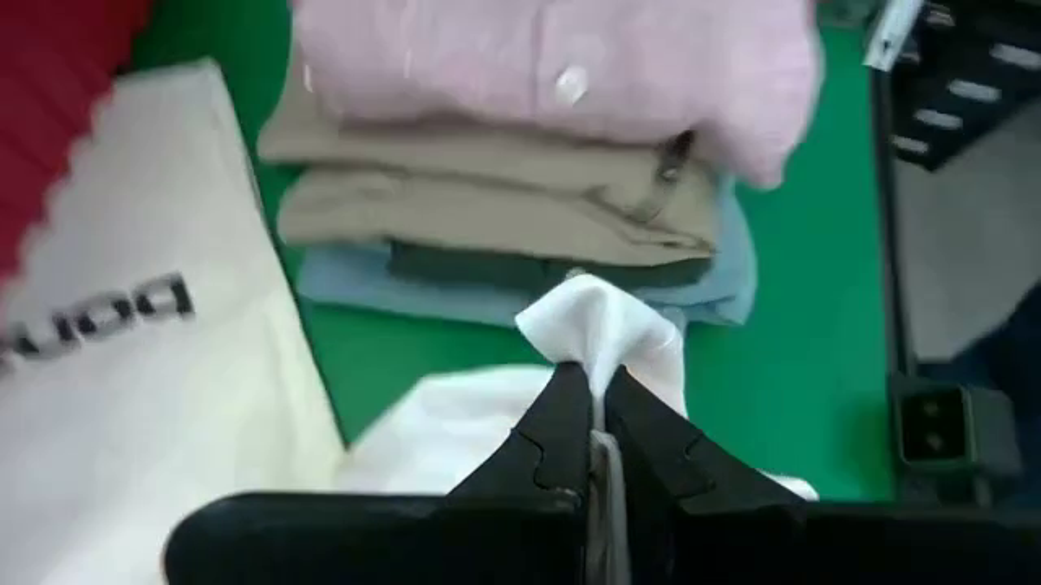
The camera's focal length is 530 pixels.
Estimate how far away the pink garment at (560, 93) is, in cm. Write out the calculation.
Real span ≈ 23.4 cm
Edge pixels: (317, 93), (817, 93)
Span in pixels = 817 − 317 = 500 px
Depth = focal length × real span ÷ span in pixels = 530 × 23.4 ÷ 500 = 24.8 cm
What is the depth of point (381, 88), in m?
0.24
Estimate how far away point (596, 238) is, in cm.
25.7
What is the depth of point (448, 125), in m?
0.26
